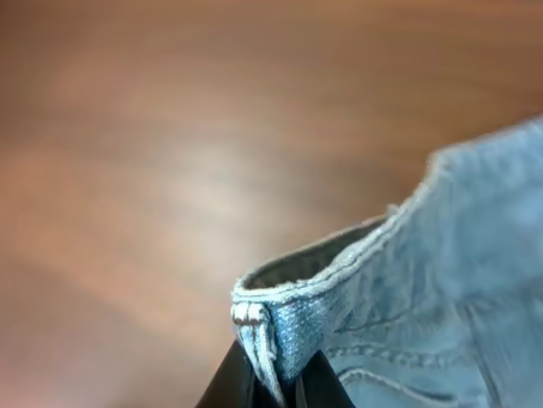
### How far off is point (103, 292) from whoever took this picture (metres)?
0.381 metres.

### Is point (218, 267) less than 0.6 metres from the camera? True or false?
True.

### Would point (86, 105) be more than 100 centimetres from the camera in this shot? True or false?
False.

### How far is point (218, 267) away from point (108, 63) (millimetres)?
299 millimetres.

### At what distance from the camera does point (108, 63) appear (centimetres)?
47.3 centimetres.

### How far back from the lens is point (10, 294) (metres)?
0.420 metres.

